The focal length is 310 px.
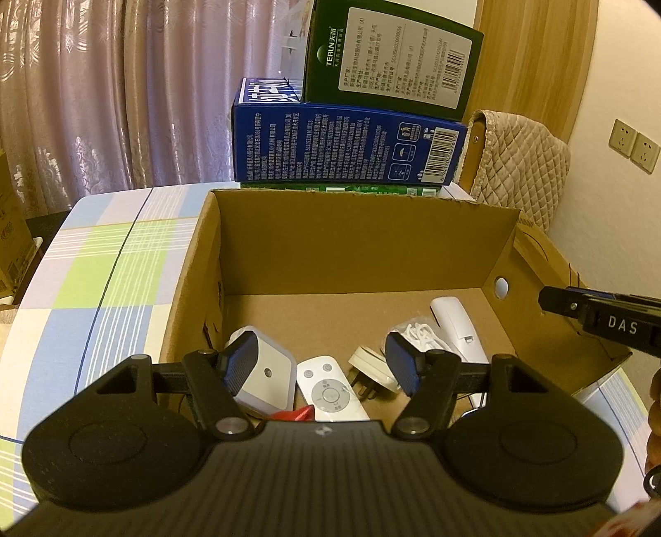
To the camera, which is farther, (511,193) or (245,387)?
(511,193)

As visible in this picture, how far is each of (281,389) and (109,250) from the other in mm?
318

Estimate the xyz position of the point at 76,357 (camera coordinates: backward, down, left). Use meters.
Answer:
(-0.232, 0.098, 0.255)

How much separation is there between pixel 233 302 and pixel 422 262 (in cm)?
21.2

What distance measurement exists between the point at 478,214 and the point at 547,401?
10.90 inches

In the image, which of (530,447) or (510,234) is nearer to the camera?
(530,447)

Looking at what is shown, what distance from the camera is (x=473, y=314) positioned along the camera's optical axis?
346mm

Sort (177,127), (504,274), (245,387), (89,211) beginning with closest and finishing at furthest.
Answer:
1. (245,387)
2. (504,274)
3. (89,211)
4. (177,127)

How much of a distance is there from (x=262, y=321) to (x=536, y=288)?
0.975 ft

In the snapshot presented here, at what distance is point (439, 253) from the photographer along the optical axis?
1.070 ft

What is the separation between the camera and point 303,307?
0.328 meters

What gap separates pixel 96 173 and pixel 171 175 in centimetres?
38.6

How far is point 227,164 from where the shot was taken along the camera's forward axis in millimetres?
1305

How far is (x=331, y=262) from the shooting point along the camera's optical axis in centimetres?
31.4

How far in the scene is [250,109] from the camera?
0.275m

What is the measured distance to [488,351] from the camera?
1.003ft

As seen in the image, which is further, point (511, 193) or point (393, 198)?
point (511, 193)

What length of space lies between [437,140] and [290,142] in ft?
0.584

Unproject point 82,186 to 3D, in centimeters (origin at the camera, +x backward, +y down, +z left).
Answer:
(-110.7, -36.5, 115.1)

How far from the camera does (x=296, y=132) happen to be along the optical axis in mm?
302

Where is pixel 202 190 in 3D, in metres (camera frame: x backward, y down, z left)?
(-0.497, -0.125, 0.210)

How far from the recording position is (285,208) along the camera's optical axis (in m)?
0.265

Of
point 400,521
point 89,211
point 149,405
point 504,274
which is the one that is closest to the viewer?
point 400,521
